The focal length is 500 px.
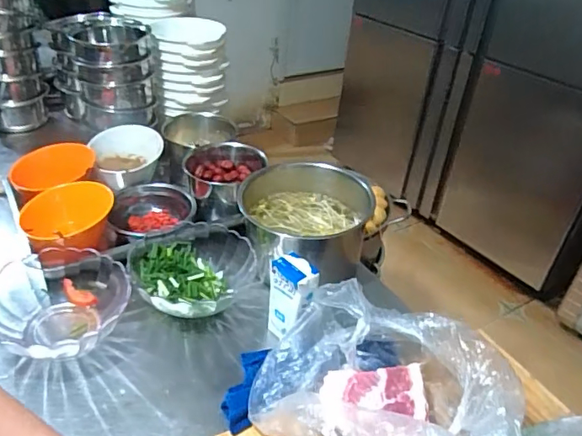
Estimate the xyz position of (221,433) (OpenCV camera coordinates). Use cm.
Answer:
(-8.3, 25.5, 59.1)

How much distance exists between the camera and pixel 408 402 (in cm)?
59.5

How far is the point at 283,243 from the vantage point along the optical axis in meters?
0.860

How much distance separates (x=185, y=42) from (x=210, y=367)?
77.7 cm

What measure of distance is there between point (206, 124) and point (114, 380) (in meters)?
0.690

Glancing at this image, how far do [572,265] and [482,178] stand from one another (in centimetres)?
47.2

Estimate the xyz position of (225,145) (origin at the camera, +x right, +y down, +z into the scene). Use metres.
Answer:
(-0.137, -0.150, 1.034)

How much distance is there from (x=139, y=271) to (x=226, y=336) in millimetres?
176

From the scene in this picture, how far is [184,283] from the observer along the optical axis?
80.5 cm

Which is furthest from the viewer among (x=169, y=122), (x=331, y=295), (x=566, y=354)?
(x=566, y=354)

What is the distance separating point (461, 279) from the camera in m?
2.196

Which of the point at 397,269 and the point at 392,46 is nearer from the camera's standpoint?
the point at 392,46

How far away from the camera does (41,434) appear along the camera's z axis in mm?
371

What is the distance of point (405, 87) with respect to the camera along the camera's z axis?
1.887 meters

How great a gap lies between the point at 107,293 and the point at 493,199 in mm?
1794

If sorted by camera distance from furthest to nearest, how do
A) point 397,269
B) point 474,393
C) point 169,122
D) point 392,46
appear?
point 397,269
point 392,46
point 169,122
point 474,393

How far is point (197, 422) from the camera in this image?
0.616 metres

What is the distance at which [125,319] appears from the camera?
755 mm

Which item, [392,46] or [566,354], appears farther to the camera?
[566,354]

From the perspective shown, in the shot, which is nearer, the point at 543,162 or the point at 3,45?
the point at 3,45

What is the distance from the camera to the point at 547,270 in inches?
80.94

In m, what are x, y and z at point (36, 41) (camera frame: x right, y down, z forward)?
(-0.662, -0.459, 1.273)

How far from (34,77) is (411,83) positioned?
125.1 centimetres
